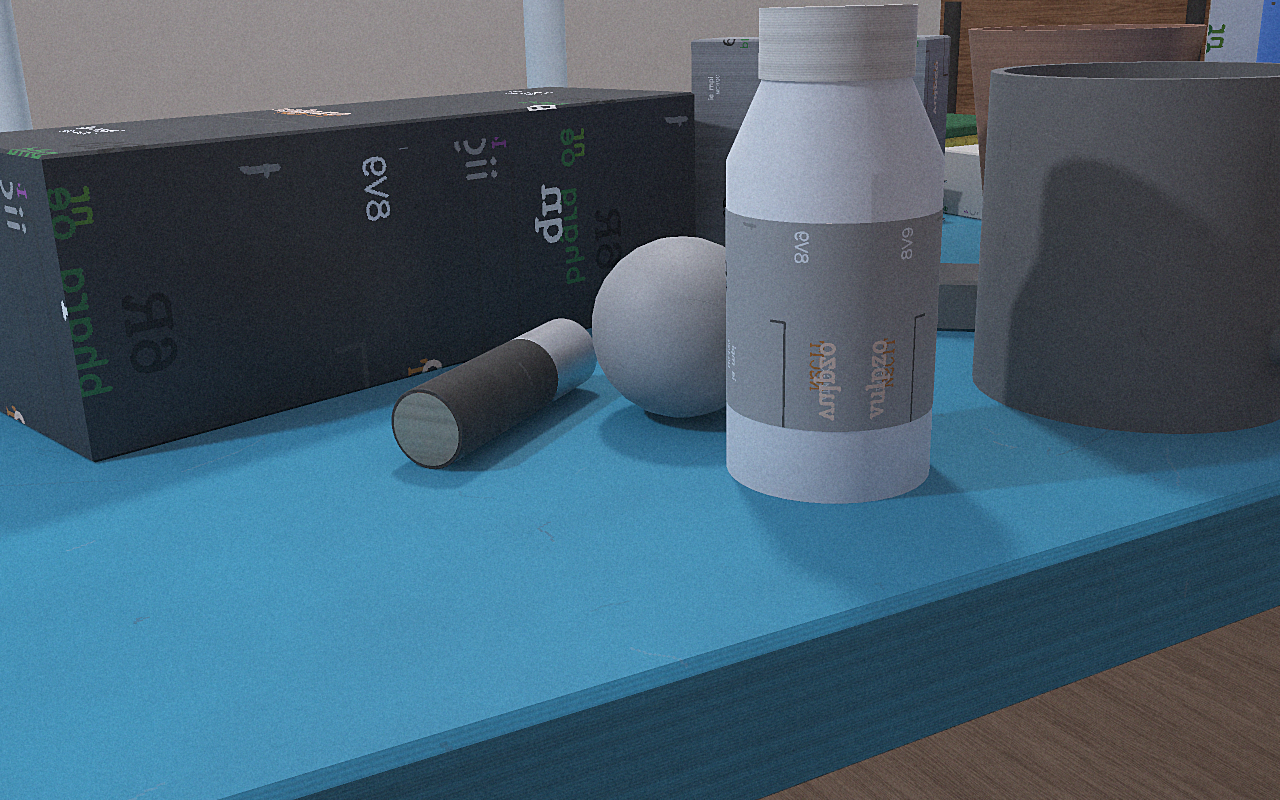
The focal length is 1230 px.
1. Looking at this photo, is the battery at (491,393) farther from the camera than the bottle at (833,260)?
Yep
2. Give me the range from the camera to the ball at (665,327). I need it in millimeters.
Its depth is about 271 mm.
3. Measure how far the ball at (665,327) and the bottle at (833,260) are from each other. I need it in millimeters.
I get 54 mm.
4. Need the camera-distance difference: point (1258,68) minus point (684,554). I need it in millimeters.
82 mm behind.
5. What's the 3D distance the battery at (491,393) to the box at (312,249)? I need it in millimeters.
I get 68 mm.
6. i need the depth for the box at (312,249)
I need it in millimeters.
Its depth is about 303 mm.
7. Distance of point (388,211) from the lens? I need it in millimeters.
The camera is 317 mm from point (388,211).
